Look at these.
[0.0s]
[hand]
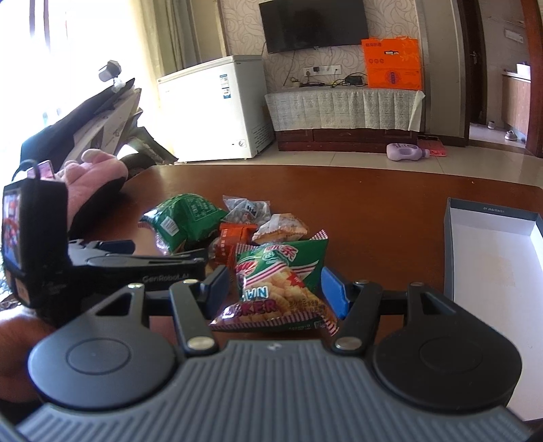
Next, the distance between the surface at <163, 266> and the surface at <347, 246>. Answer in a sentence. It's about 24.3 centimetres.
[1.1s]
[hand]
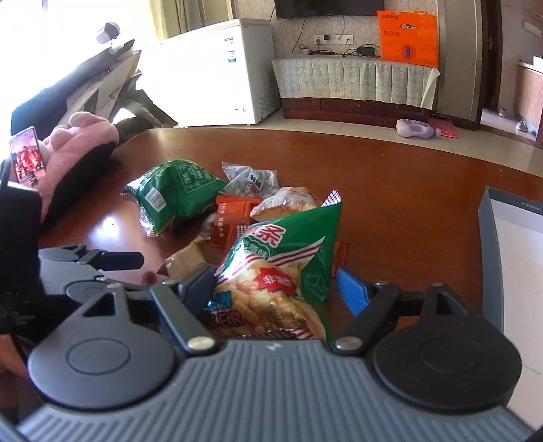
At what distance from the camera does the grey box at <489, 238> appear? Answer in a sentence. That's 19.2 centimetres.
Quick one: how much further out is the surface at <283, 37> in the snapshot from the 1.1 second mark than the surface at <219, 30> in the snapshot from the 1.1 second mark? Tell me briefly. Roughly 45.3 centimetres farther from the camera.
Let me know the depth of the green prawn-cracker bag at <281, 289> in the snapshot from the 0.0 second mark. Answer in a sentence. It's about 19.4 centimetres away.
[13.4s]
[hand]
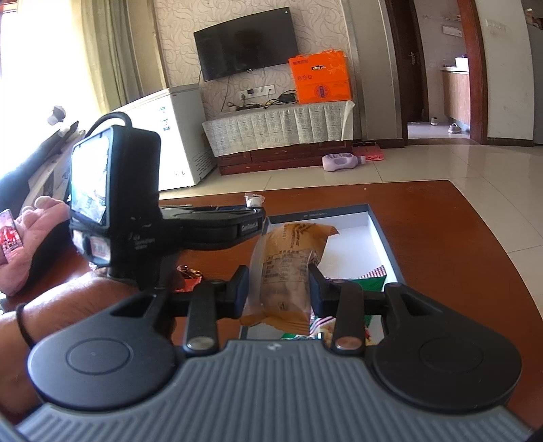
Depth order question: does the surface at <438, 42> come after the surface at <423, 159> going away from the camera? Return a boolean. true
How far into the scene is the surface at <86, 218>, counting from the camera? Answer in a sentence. The depth is 12.5 centimetres.
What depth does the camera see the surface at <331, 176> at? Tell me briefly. Roughly 180.5 centimetres from the viewpoint.
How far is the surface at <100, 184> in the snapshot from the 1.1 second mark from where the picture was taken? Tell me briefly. 46.3 centimetres from the camera.
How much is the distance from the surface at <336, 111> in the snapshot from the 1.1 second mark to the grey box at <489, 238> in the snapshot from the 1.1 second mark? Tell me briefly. Around 183.2 centimetres.
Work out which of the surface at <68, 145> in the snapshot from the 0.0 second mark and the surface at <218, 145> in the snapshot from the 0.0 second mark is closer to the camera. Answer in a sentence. I'd say the surface at <68, 145> in the snapshot from the 0.0 second mark.
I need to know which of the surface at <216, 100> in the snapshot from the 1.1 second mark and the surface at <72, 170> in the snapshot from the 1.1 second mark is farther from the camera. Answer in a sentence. The surface at <216, 100> in the snapshot from the 1.1 second mark is more distant.
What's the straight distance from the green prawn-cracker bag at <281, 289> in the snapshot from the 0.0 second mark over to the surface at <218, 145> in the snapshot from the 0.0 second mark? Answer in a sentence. The distance is about 207.1 centimetres.
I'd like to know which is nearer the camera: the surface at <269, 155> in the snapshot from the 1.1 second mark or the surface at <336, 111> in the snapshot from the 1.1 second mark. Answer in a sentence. The surface at <269, 155> in the snapshot from the 1.1 second mark is nearer the lens.
